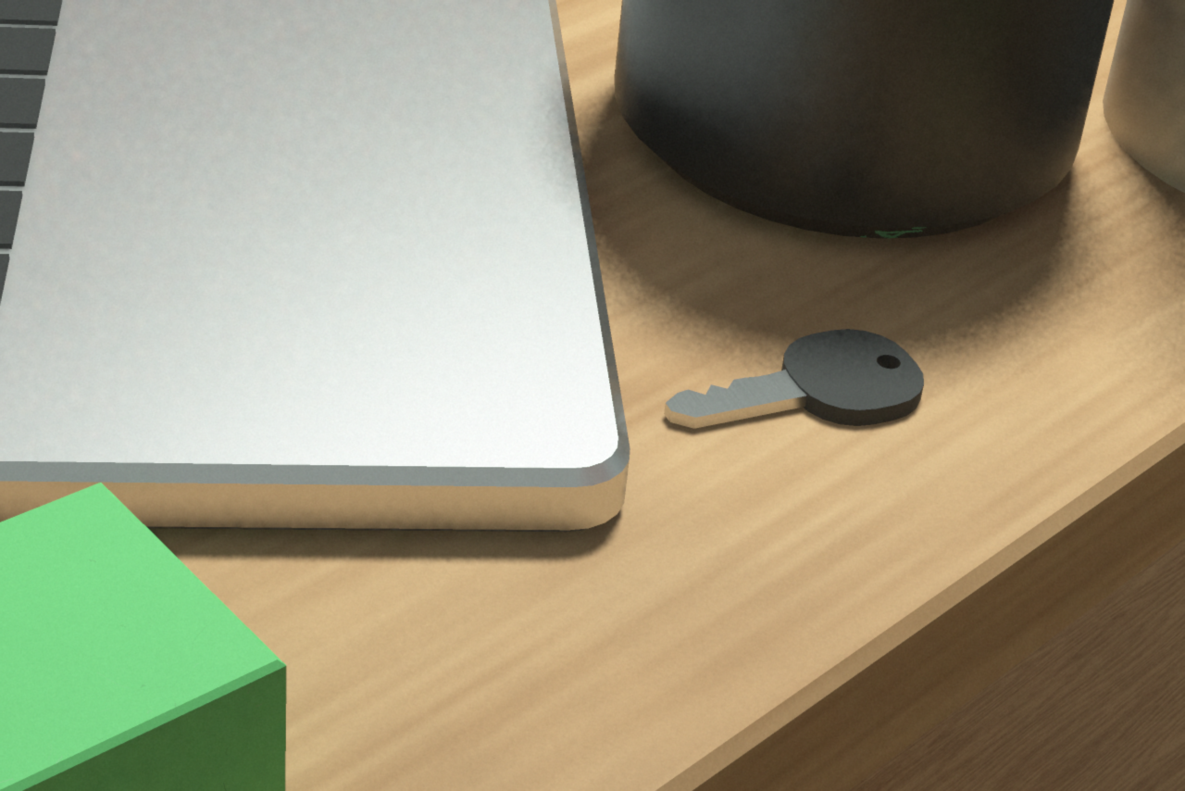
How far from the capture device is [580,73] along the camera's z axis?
459 millimetres

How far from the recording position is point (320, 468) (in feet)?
1.092

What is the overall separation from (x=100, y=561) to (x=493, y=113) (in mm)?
154

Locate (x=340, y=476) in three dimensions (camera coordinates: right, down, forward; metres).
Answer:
(-0.036, 0.012, 0.333)

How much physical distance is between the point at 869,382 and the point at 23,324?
0.133m

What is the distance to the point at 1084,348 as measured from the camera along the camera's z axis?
39.5cm

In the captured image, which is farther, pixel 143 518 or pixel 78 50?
pixel 78 50

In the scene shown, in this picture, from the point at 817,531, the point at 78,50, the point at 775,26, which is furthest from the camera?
the point at 78,50

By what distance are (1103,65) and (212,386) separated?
0.221 metres

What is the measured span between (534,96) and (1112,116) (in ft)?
0.384

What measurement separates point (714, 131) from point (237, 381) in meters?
0.107

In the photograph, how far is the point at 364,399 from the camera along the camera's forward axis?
346mm

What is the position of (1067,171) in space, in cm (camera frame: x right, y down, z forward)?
(8.8, -4.1, 43.1)

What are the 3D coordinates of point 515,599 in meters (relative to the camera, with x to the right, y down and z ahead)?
(-0.011, 0.029, 0.331)

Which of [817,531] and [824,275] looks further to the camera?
[824,275]

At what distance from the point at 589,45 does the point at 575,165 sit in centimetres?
6.9

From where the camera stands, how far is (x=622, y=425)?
34.9 cm

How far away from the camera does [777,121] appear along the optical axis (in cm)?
40.2

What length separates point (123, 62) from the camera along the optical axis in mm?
422

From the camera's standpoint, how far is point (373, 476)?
0.333 meters

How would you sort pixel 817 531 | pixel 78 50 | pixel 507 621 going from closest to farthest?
pixel 507 621
pixel 817 531
pixel 78 50

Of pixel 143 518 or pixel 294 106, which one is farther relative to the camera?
pixel 294 106

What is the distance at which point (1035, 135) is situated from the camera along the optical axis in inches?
16.17
